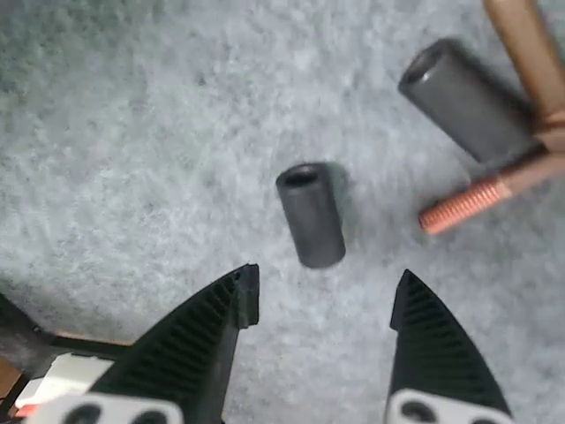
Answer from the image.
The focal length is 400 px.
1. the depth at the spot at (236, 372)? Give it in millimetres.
208
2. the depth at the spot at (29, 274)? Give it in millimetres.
181
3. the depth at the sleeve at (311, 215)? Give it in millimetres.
133
